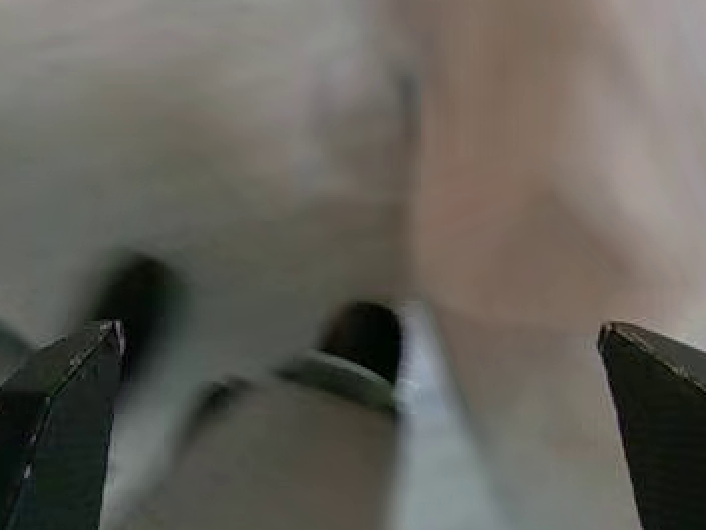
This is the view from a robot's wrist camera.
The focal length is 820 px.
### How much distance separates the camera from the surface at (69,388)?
3.5 in

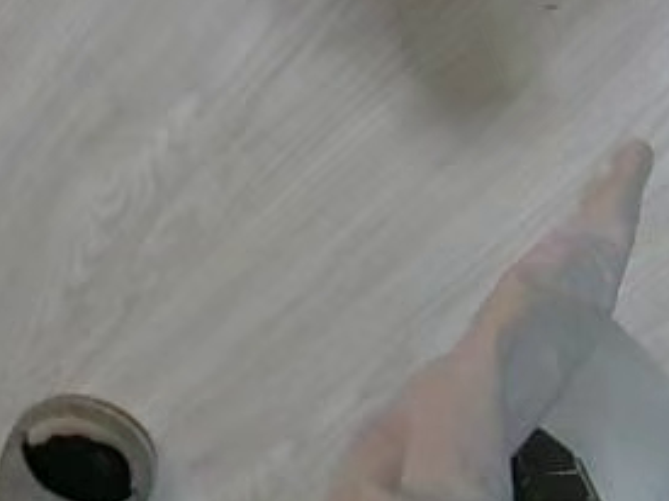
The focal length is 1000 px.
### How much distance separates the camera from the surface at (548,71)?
19.7 in

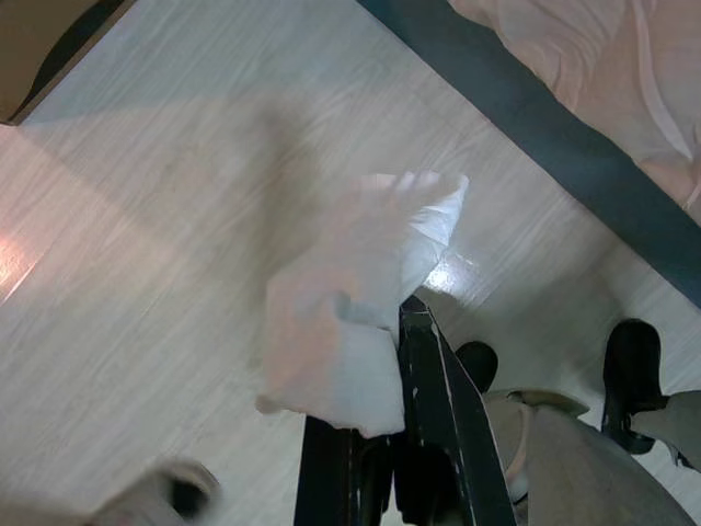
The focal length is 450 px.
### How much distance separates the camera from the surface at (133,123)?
26.1 in

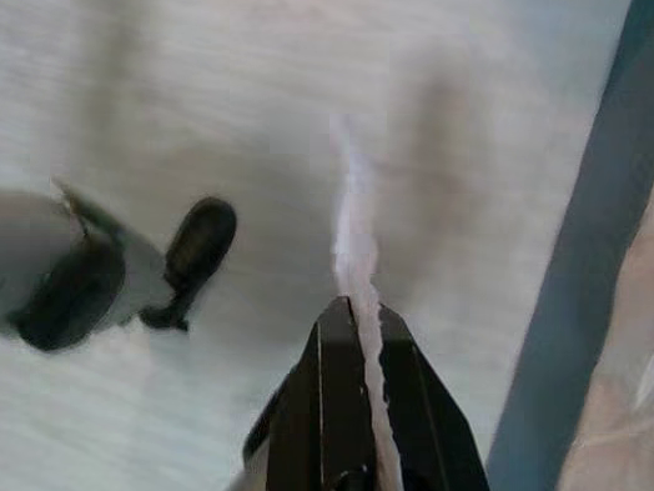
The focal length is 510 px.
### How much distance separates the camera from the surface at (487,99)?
23.6 in

